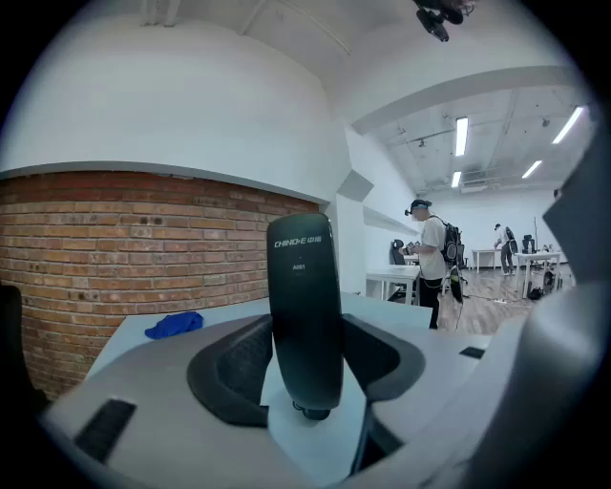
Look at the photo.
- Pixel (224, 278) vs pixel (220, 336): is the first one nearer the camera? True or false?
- false
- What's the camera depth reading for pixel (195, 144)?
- 19.2 in
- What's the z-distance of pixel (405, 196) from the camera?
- 115.3 in
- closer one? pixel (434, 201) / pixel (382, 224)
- pixel (382, 224)
